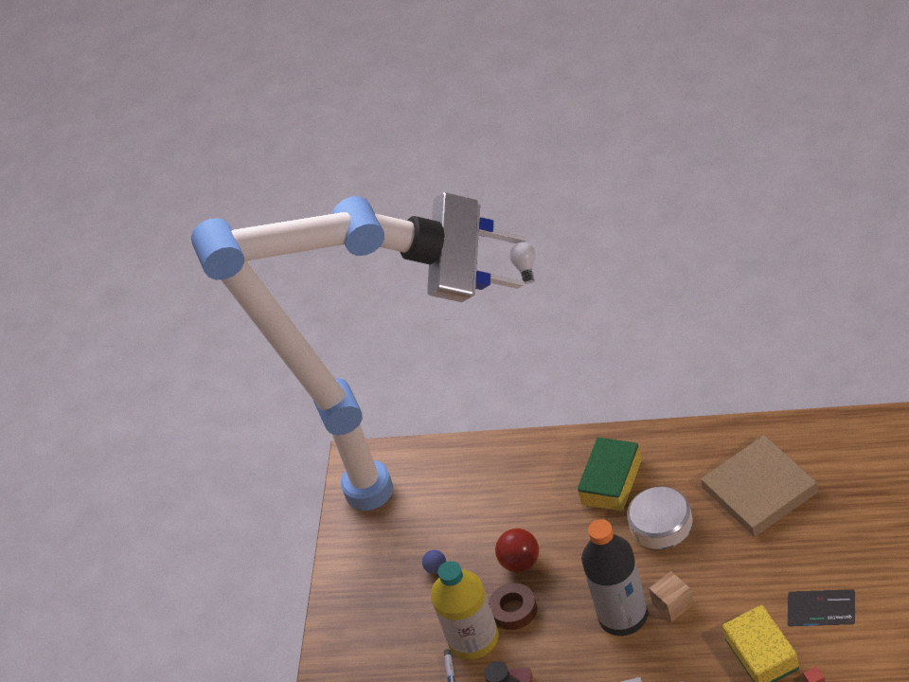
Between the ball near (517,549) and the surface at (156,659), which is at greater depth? The surface at (156,659)
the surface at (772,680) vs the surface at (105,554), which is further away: The surface at (105,554)
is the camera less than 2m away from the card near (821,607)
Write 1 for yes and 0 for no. 0
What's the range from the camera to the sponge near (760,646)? 3.10m
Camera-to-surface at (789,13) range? 5.21m
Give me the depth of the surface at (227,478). 4.68m
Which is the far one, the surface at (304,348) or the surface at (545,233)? The surface at (545,233)
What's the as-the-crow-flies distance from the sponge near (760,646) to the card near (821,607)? 0.11m
